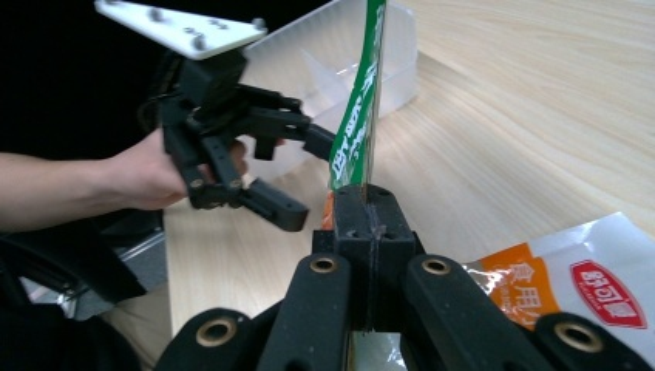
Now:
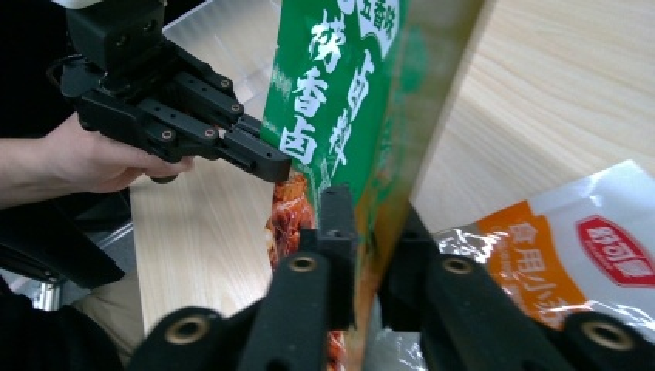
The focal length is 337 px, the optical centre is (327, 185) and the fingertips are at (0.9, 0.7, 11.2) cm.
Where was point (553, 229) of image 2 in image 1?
[550, 270]
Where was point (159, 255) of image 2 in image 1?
[189, 273]
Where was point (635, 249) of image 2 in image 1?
[622, 293]
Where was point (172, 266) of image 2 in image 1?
[200, 284]
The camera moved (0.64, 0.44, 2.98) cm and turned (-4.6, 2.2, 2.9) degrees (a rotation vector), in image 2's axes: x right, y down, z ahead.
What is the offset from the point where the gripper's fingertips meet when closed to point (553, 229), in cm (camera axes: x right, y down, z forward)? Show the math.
In image 1: (550, 270)
Lens distortion: small
Without the rotation = (550, 270) rotated by (4.6, -2.2, -2.9) degrees = (532, 230)
Disparity in x = 532 - 553 = -21 px
Pixels from centre = 532 - 327 = 205 px
Depth = (focal length · move right - pixels from centre · move ahead) / disparity = (337 · 0.64 - 205 · 2.98) / (-21) = (215.68 - 610.9) / (-21) = -395.22 / (-21) = 18.8 cm
Right of the camera ≈ 12.8 cm
Down from the camera ≈ 2.5 cm
From the fingertips = (right, down, depth) - fingertips = (12.8, 2.5, 18.8) - (0.9, 0.7, 11.2) = (11.9, 1.8, 7.6) cm
If I closed now, would that point be between the fingertips? no
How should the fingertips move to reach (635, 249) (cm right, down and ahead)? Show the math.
In image 1: (622, 293)
Lens distortion: small
Without the rotation = (622, 293) rotated by (4.6, -2.2, -2.9) degrees = (598, 247)
Disparity in x = 598 - 635 = -37 px
Pixels from centre = 598 - 327 = 271 px
Depth = (focal length · move right - pixels from centre · move ahead) / disparity = (337 · 0.64 - 271 · 2.98) / (-37) = (215.68 - 807.58) / (-37) = -591.9 / (-37) = 16.0 cm
Right of the camera ≈ 14.8 cm
Down from the camera ≈ 3.1 cm
From the fingertips = (right, down, depth) - fingertips = (14.8, 3.1, 16.0) - (0.9, 0.7, 11.2) = (13.9, 2.4, 4.8) cm
If I closed now, would that point be between the fingertips? no
